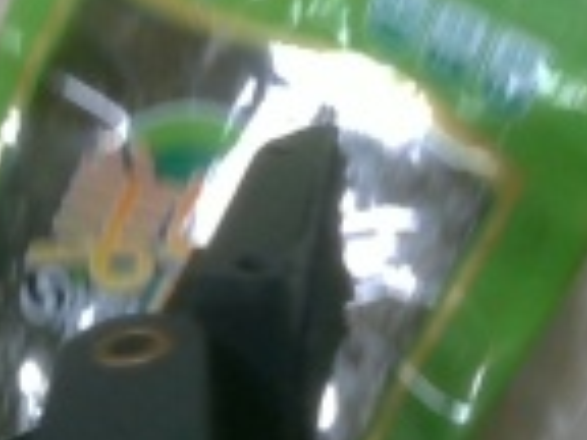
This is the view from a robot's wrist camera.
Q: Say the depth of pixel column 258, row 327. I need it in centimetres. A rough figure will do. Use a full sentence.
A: The estimated depth of pixel column 258, row 327 from the camera is 8 cm.
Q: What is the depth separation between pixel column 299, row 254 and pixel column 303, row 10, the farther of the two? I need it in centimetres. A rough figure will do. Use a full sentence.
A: Subtracting the depth of pixel column 299, row 254 from that of pixel column 303, row 10 gives 6 cm.
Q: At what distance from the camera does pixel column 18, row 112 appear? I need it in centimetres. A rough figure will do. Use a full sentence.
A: From the lens, pixel column 18, row 112 is about 16 cm away.
